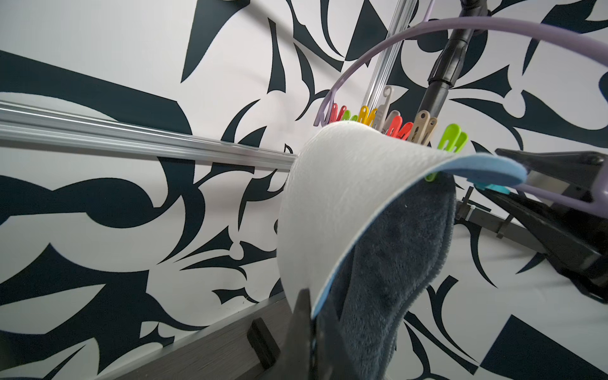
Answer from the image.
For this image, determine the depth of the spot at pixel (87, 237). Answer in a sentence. Along the camera's viewing axis, the spot at pixel (87, 237) is 30.3 centimeters out.
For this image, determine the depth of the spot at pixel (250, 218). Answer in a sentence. Along the camera's viewing axis, the spot at pixel (250, 218) is 50.8 centimeters out.
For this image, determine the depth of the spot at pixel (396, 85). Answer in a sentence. Along the camera's viewing axis, the spot at pixel (396, 85) is 61.9 centimeters out.
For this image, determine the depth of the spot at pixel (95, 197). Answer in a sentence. Along the camera's viewing axis, the spot at pixel (95, 197) is 29.4 centimeters out.
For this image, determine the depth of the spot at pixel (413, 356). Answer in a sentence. Along the camera's viewing axis, the spot at pixel (413, 356) is 55.4 centimeters out.
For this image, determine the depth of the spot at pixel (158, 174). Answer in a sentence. Along the camera's viewing axis, the spot at pixel (158, 174) is 33.7 centimeters out.
